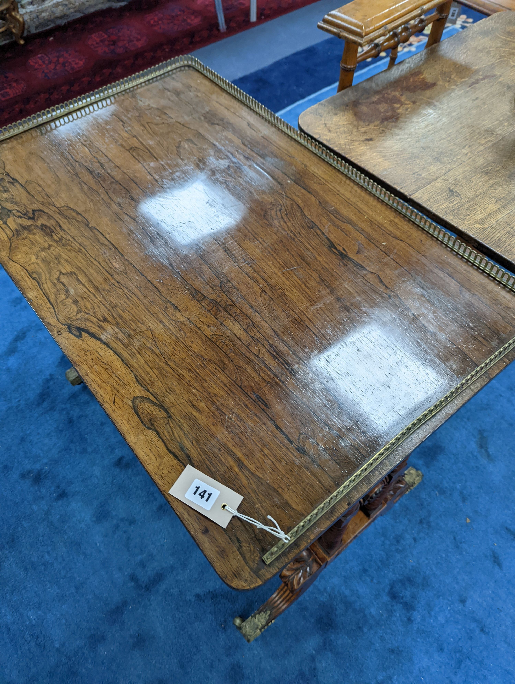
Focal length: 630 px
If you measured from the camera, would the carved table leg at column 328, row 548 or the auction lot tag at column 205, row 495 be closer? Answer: the auction lot tag
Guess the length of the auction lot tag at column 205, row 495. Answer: 3.4 in
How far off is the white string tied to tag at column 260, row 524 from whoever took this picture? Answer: 30.7 in
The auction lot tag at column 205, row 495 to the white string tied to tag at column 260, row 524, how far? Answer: 3.1 in
